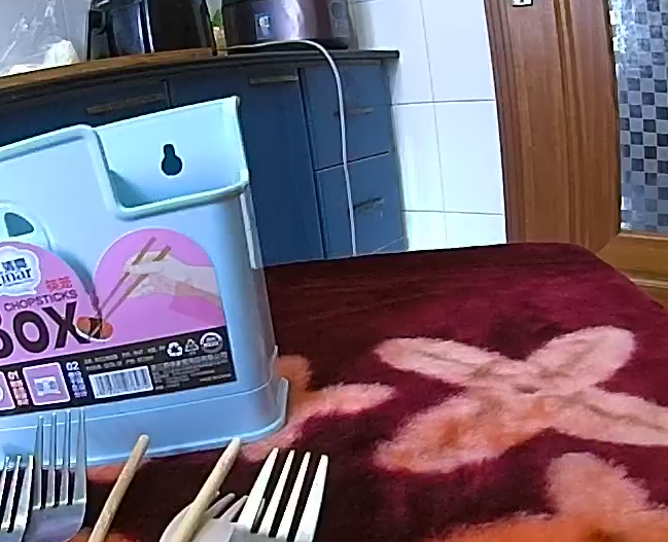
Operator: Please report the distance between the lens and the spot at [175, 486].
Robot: Roughly 0.22 meters
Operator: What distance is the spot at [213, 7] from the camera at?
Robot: Roughly 1.78 meters
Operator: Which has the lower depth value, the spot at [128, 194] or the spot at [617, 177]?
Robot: The spot at [128, 194]
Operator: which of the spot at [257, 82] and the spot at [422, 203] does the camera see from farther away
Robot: The spot at [422, 203]
